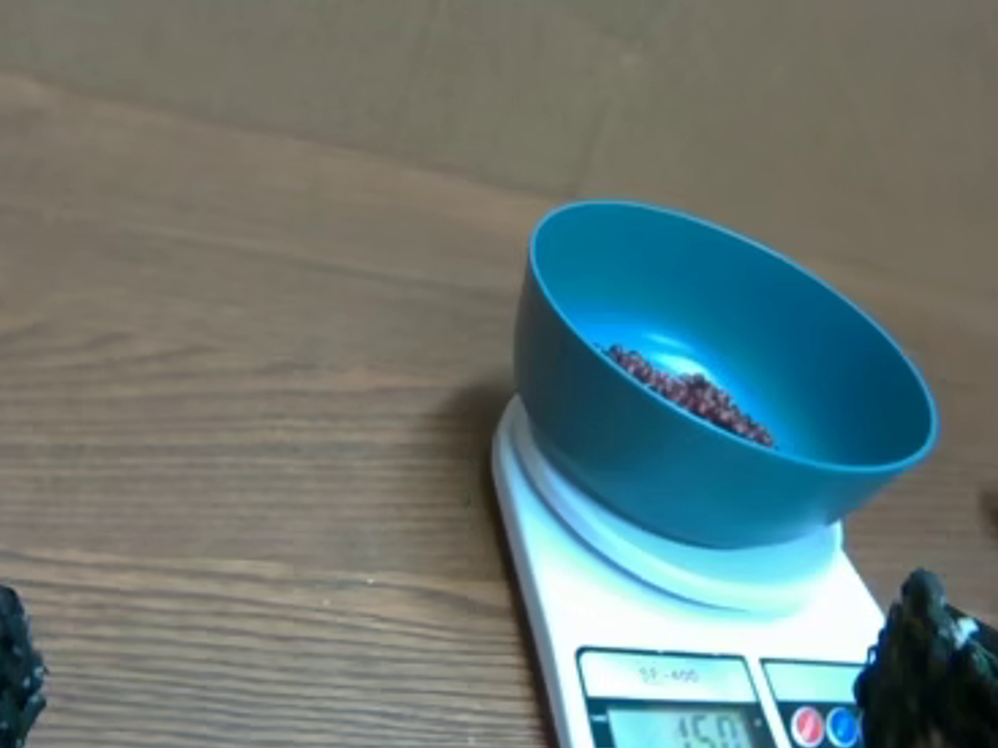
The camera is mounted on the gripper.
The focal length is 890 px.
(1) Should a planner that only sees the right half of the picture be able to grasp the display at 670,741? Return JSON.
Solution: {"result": "yes"}
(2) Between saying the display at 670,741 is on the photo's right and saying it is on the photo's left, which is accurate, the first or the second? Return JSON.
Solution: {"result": "the first"}
